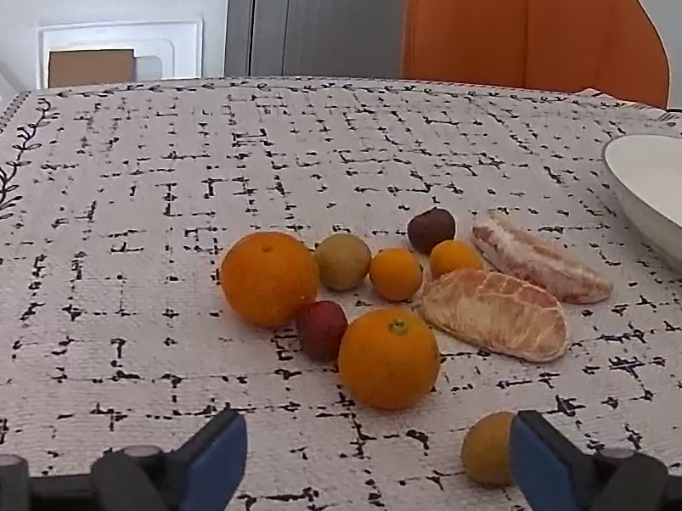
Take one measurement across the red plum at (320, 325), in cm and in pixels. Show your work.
Actual size ≈ 2.4 cm
Edges: (309, 358), (329, 300)
Apparent size = √((329 - 309)² + (358 - 300)²) = 61 px
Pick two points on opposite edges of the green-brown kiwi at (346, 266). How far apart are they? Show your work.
Actual size ≈ 2.7 cm
Edges: (336, 232), (353, 289)
Apparent size = √((353 - 336)² + (289 - 232)²) = 59 px
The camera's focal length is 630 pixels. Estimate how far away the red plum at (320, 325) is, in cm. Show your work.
Depth = focal length · actual size / apparent size = 630 · 2.4 / 61 = 24.8 cm
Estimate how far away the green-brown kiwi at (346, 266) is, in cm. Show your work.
Depth = focal length · actual size / apparent size = 630 · 2.7 / 59 = 28.8 cm
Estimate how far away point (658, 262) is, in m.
0.359
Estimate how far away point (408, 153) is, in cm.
43.3
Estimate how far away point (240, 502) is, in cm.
19.1
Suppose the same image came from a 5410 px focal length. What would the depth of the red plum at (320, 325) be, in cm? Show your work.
Depth = focal length · actual size / apparent size = 5410 · 2.4 / 61 = 212.9 cm
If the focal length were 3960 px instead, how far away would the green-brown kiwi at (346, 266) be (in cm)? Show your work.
Depth = focal length · actual size / apparent size = 3960 · 2.7 / 59 = 181.2 cm
